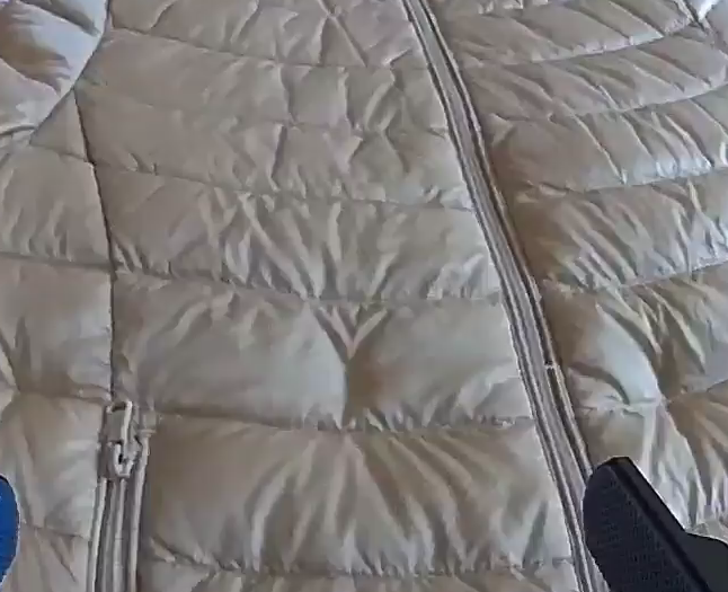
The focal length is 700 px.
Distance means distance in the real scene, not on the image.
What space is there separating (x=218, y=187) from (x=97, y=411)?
94 millimetres

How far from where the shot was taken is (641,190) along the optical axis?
26.0 cm

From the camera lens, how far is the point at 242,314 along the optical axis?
211 millimetres

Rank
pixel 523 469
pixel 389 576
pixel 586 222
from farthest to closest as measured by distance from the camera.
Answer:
pixel 586 222 > pixel 523 469 > pixel 389 576

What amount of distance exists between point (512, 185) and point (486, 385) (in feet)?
0.305

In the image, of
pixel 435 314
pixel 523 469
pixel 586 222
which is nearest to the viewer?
pixel 523 469

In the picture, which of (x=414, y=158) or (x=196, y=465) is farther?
(x=414, y=158)

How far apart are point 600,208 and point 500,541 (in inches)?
5.44

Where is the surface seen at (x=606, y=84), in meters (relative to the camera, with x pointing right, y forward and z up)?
(0.118, 0.304, 0.100)

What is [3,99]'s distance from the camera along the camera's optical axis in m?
0.245

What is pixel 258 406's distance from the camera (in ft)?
0.637

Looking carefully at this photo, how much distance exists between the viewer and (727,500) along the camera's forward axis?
18.3cm

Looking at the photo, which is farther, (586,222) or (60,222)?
(586,222)

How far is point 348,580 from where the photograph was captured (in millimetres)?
161

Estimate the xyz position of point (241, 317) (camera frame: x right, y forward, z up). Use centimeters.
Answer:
(-3.8, 21.0, -0.7)

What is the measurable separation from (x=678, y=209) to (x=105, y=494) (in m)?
0.231

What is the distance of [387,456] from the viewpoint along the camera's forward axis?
187 mm

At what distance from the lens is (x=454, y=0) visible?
0.349 m

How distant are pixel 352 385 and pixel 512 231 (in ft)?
0.298

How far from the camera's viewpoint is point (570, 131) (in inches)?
11.05

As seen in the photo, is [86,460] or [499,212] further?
[499,212]

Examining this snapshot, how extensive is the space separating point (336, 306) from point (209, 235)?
5.0 cm

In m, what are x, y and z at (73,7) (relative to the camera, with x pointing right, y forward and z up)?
(-0.144, 0.303, 0.146)
